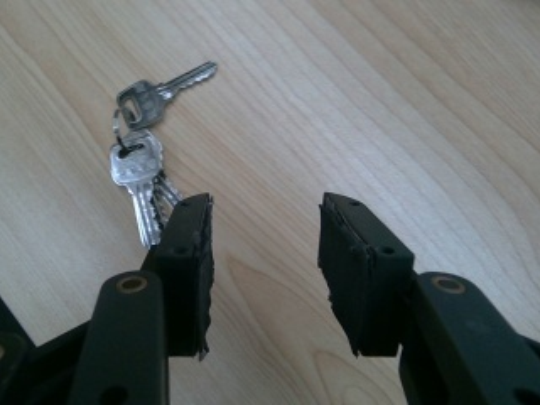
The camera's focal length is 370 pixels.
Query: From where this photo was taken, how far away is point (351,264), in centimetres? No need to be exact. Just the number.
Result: 8
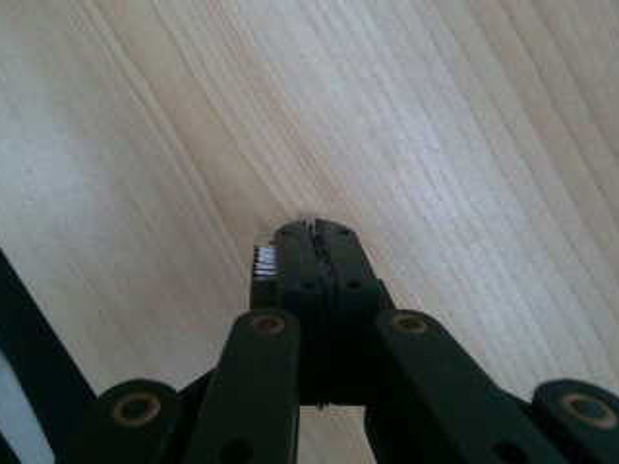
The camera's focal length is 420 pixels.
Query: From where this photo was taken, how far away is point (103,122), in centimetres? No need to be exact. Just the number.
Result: 16
